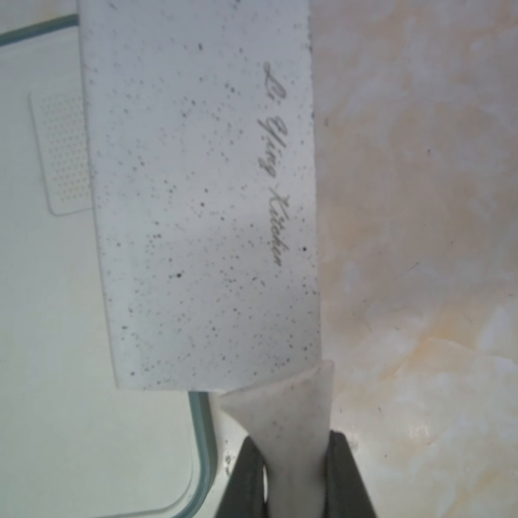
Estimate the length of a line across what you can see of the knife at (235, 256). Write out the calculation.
Real size ≈ 6.7 cm
Opposite edges: (100, 265), (316, 251)
Size in pixels = sqrt((316 - 100)^2 + (265 - 251)^2) = 216 px
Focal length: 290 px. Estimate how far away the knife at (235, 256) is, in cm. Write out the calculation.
Distance = focal length * real size / size in pixels = 290 * 6.7 / 216 = 9.0 cm
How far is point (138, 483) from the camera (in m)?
0.17
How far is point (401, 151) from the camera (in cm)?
15.9
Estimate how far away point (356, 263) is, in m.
0.16
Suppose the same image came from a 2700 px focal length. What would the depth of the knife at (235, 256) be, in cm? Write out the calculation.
Distance = focal length * real size / size in pixels = 2700 * 6.7 / 216 = 83.8 cm
